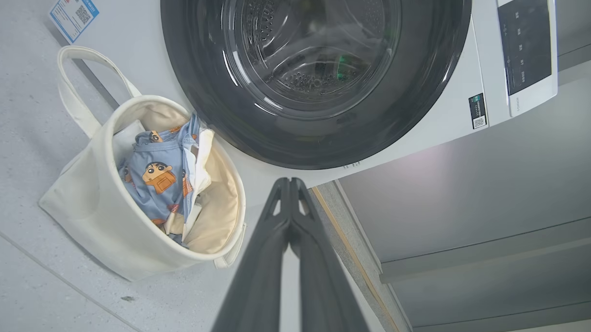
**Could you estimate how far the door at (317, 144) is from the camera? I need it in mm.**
Approx. 468 millimeters

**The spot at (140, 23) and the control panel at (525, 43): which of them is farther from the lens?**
The spot at (140, 23)

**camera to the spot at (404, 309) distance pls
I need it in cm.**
Approx. 215 centimeters

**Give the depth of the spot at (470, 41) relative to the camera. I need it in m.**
Approx. 0.36 meters

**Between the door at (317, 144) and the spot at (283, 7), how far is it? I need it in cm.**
Approx. 25 centimeters

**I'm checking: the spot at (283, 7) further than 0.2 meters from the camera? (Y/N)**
Y

